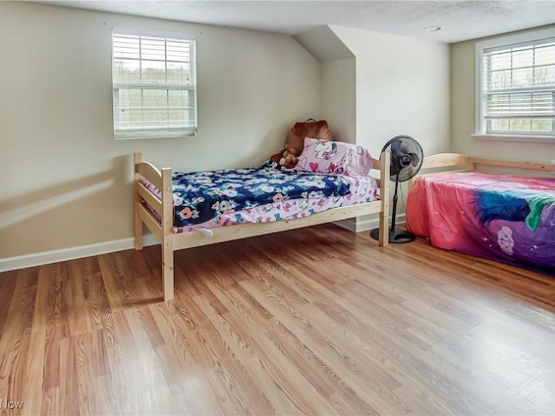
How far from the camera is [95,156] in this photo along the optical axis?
138 inches

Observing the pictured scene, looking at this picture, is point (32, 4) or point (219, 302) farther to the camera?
point (32, 4)

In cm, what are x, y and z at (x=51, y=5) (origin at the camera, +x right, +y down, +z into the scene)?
(-181, -162, 323)

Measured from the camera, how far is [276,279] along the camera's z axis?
3.01 meters

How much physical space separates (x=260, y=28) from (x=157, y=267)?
2.55 meters

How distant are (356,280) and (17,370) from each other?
210cm

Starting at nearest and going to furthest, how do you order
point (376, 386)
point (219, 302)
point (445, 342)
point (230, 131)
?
point (376, 386) → point (445, 342) → point (219, 302) → point (230, 131)

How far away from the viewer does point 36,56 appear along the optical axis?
3.21 meters

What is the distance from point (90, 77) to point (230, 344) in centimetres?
262

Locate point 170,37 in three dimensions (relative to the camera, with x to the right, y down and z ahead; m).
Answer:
(-0.99, -1.57, 3.71)

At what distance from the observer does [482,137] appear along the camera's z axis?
175 inches

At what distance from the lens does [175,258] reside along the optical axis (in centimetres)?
349

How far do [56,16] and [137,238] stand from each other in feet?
6.40

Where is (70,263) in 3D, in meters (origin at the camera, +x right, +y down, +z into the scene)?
(-1.75, 0.47, 3.40)

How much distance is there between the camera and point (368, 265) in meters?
3.25

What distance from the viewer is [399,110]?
435 cm

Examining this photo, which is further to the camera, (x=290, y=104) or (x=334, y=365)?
(x=290, y=104)

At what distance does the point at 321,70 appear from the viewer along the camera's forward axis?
454cm

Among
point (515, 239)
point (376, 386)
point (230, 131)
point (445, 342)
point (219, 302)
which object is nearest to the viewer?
point (376, 386)

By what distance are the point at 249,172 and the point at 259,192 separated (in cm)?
97

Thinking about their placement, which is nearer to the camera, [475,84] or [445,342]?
[445,342]

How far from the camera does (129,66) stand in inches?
141

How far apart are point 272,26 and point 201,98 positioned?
0.99 metres
